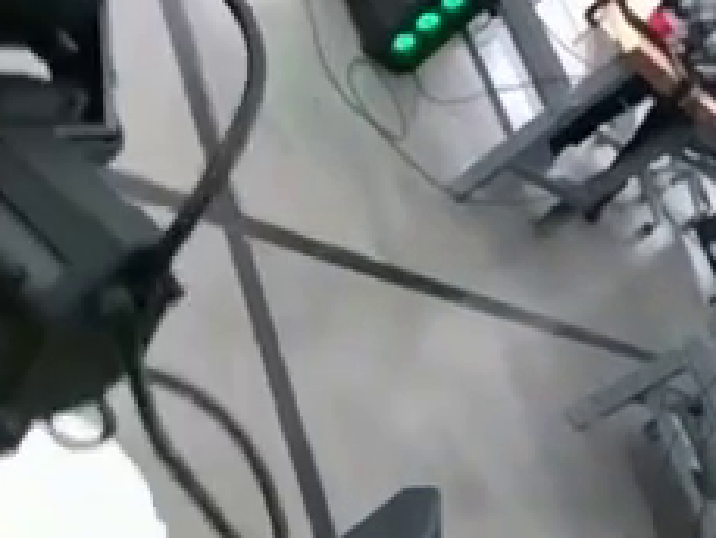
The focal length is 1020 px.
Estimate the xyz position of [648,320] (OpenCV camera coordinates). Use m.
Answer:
(1.285, 0.225, 4.358)

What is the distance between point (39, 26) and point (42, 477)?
21.4 centimetres

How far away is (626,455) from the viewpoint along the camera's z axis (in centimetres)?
345.4

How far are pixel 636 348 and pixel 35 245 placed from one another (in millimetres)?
3998

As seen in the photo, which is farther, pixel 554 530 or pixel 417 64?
pixel 417 64

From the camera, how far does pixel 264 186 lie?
279.3 cm

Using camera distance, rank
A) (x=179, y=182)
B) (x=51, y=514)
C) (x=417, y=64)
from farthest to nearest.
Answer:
1. (x=417, y=64)
2. (x=179, y=182)
3. (x=51, y=514)

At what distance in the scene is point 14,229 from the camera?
1.070 feet

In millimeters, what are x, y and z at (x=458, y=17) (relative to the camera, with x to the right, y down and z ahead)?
(370, -888, 3696)

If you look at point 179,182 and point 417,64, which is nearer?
point 179,182

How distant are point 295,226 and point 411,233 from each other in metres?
0.572

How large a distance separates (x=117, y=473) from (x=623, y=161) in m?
3.702

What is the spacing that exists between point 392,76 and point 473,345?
3.908 feet

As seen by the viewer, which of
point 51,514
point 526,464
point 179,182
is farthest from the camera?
point 526,464

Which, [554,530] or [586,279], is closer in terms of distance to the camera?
[554,530]

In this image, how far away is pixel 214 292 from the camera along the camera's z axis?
2380 mm

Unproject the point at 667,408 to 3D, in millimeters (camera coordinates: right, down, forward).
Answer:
(1053, 469, 3327)

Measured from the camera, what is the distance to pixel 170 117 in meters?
2.680

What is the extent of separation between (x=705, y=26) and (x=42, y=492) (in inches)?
141.76

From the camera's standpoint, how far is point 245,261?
2.542m

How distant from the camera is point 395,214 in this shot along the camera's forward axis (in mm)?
3230

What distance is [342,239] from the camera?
292.7 cm

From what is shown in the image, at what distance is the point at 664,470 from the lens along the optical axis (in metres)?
3.420
